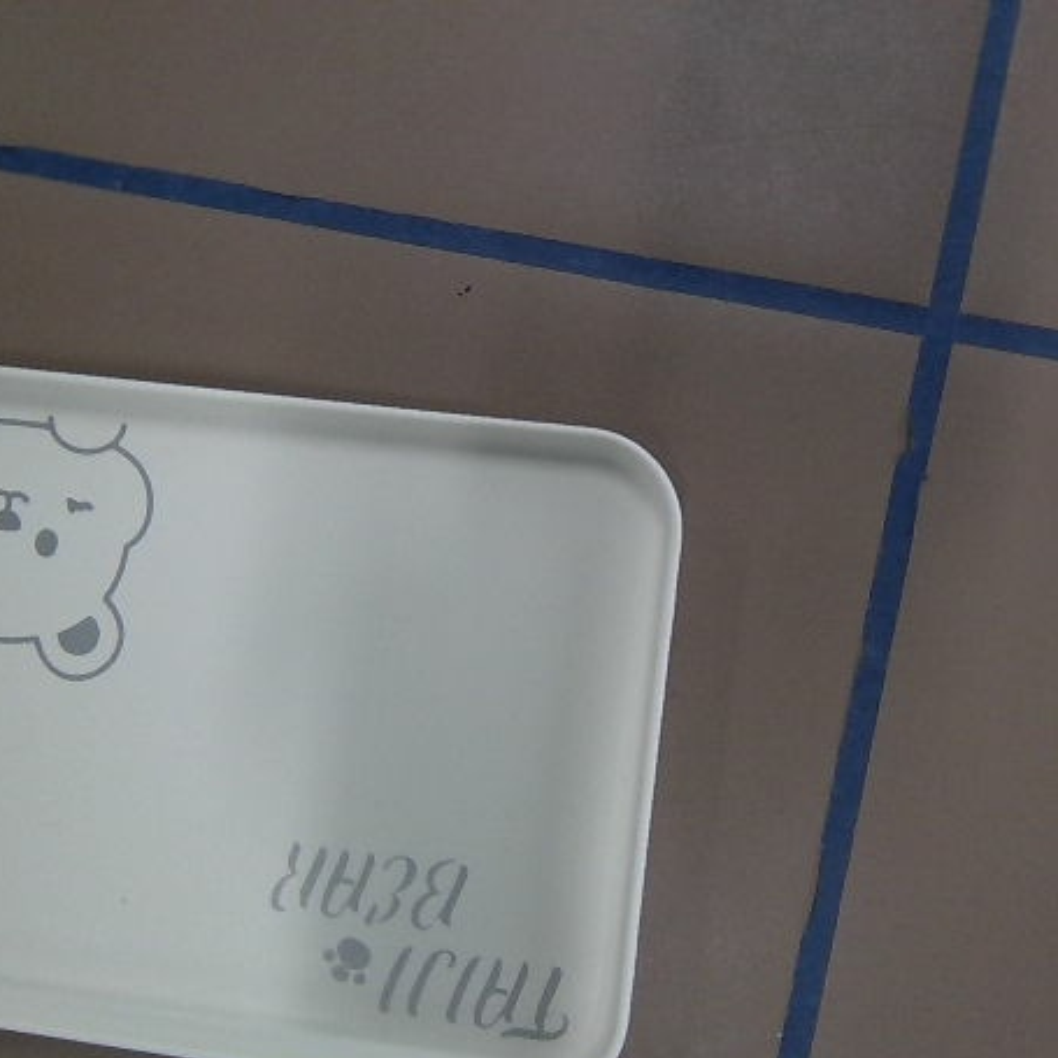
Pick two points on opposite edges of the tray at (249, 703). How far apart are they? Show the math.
Real span: about 22.4 cm
Edge pixels: (194, 1057), (264, 396)
Span in the image = sqrt((264 - 194)^2 + (1057 - 396)^2) = 665 px
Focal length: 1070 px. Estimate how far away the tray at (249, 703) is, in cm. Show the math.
Distance from the camera = focal length * real span / span in the image = 1070 * 22.4 / 665 = 36.0 cm
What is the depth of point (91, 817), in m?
0.370
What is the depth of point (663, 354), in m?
0.365
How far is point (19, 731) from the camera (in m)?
0.373
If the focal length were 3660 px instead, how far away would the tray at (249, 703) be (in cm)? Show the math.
Distance from the camera = focal length * real span / span in the image = 3660 * 22.4 / 665 = 123.3 cm
